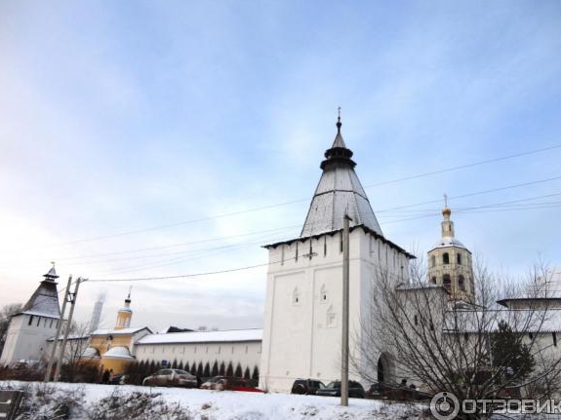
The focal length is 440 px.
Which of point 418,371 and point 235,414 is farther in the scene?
point 235,414

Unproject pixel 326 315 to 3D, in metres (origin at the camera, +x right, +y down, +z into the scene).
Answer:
(2.62, 6.01, 24.98)

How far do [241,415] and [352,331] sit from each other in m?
12.4

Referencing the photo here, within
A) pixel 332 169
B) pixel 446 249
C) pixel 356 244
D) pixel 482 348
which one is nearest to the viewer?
pixel 482 348

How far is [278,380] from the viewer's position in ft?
83.1

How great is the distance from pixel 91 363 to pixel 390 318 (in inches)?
1462

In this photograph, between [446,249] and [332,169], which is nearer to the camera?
[332,169]

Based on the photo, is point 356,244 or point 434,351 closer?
point 434,351

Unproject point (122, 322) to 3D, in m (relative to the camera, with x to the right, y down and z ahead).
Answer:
(-20.71, 14.73, 57.63)

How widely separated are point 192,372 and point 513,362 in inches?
1482

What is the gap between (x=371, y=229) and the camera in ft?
86.4

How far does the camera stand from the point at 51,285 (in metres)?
60.0

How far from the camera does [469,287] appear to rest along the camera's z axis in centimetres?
1033

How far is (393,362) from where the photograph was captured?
22.0 meters

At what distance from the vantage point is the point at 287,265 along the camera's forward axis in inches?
1111

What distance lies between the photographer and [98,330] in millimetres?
58422

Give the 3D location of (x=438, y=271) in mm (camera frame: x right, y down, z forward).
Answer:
(15017, 5851, 41599)

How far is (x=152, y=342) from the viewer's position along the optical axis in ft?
160

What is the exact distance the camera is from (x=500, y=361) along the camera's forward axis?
8707 mm

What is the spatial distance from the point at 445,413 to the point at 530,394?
6.00ft

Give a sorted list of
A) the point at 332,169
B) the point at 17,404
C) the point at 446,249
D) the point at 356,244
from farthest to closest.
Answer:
the point at 446,249 > the point at 332,169 > the point at 356,244 > the point at 17,404

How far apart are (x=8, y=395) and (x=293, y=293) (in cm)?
1537

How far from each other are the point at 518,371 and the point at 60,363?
23361 mm
